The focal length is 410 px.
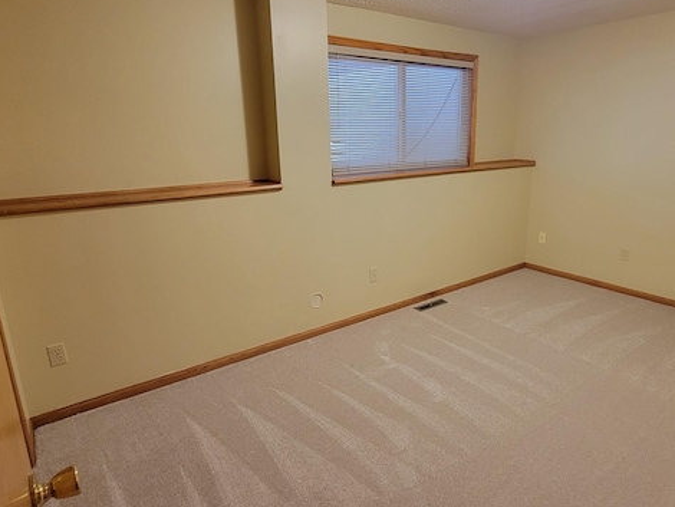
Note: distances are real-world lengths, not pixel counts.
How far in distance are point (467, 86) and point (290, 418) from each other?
3054 millimetres

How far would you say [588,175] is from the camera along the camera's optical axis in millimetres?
3476

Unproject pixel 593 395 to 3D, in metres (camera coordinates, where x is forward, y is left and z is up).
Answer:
(2.16, -1.37, -0.76)

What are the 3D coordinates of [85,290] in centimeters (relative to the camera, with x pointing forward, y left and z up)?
(218, 126, -18)

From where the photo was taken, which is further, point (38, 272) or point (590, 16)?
point (590, 16)

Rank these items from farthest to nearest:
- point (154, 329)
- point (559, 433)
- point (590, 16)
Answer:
1. point (590, 16)
2. point (154, 329)
3. point (559, 433)

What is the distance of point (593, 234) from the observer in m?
3.54

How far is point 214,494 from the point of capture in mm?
1721

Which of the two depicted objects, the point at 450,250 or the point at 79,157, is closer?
the point at 79,157

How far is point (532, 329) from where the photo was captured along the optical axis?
2882 mm

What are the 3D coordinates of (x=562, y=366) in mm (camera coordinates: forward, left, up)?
(2432, -1355, -677)

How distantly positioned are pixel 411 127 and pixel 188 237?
1958 mm

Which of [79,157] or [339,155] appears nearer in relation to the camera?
[79,157]

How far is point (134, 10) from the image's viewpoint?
2.10m

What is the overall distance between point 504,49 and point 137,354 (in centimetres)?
384

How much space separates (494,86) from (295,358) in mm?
2994

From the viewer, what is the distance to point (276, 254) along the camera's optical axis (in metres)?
2.68

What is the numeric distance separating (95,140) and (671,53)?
3.82 m

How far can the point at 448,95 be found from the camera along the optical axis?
3.46 m

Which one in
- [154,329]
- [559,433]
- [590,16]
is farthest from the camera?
[590,16]

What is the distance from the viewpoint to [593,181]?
3442mm

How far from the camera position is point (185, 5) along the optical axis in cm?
222

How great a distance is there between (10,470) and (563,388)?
2.37 meters
